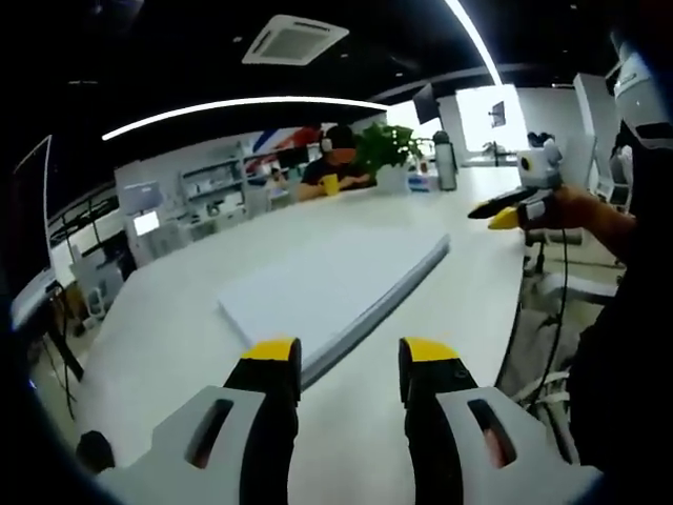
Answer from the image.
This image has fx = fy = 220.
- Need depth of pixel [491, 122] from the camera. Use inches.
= 92.0
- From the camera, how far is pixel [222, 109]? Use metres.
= 3.412
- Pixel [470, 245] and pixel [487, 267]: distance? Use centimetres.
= 7.5
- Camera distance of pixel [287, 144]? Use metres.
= 5.290
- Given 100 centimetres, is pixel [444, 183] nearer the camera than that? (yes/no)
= yes
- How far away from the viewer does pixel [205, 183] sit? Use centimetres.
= 418.9
